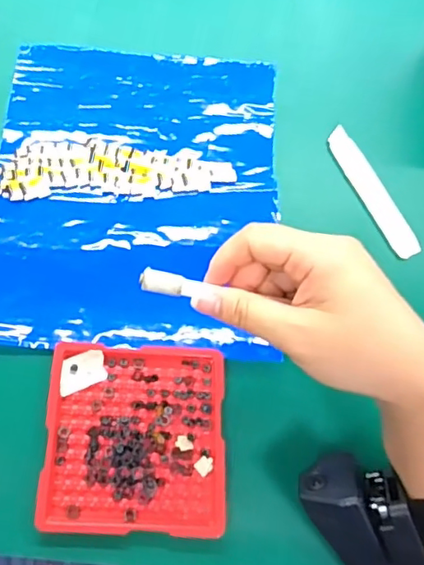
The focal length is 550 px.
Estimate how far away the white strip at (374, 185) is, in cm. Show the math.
Edge pixels: (332, 131), (412, 257)
True size ≈ 10.5 cm
Size in the image = √((412 − 332)² + (257 − 131)²) = 149 px
Distance from the camera = focal length × true size ÷ size in the image = 550 × 10.5 ÷ 149 = 38.8 cm
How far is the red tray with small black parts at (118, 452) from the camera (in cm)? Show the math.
Edge pixels: (123, 348), (123, 536)
True size ≈ 10.7 cm
Size in the image = 536 − 348 = 188 px
Distance from the camera = focal length × true size ÷ size in the image = 550 × 10.7 ÷ 188 = 31.3 cm
